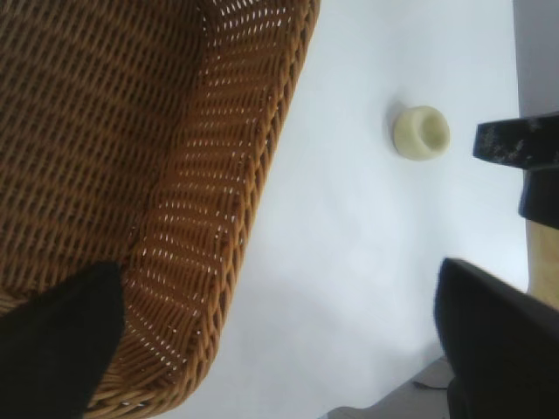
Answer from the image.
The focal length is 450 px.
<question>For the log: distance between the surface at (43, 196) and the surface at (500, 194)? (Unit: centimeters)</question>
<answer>60.6</answer>
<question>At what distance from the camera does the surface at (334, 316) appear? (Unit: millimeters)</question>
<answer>450</answer>
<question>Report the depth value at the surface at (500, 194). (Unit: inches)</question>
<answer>26.1</answer>
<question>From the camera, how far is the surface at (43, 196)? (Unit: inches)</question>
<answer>10.4</answer>
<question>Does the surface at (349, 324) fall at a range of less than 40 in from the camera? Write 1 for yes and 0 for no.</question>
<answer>1</answer>
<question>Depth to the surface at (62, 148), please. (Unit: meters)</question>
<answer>0.271</answer>
